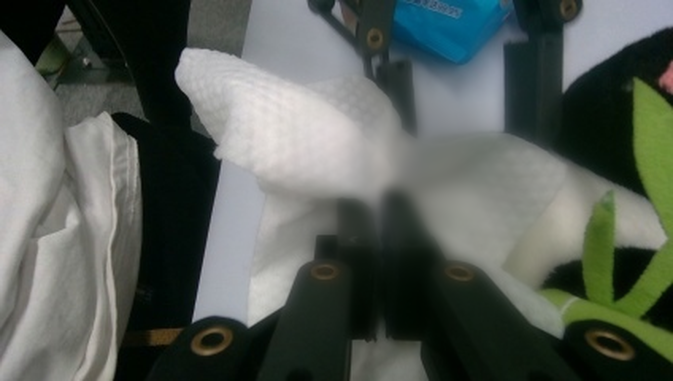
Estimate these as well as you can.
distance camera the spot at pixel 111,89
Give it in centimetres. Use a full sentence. The distance from the camera to the spot at pixel 111,89 comes out to 116.5 cm.
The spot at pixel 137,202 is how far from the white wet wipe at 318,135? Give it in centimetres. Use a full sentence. distance from the white wet wipe at 318,135 to the spot at pixel 137,202 is roughly 24.0 cm
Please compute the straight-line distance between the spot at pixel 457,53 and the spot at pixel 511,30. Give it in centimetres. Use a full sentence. The distance of the spot at pixel 457,53 from the spot at pixel 511,30 is about 10.8 cm.
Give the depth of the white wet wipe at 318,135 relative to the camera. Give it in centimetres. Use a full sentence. The white wet wipe at 318,135 appears at a camera distance of 9.3 cm.
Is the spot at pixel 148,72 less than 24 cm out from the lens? No
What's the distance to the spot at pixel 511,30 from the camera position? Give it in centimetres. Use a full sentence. By my estimate, the spot at pixel 511,30 is 32.3 cm from the camera.
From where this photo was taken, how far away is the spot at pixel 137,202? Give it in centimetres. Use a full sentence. The range from the camera to the spot at pixel 137,202 is 27.5 cm.
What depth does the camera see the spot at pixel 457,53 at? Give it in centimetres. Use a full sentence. The depth of the spot at pixel 457,53 is 26.0 cm.
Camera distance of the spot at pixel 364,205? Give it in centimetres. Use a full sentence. The spot at pixel 364,205 lies at roughly 9.7 cm from the camera.
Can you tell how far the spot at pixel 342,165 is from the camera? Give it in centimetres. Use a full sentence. The distance between the lens and the spot at pixel 342,165 is 9.5 cm.
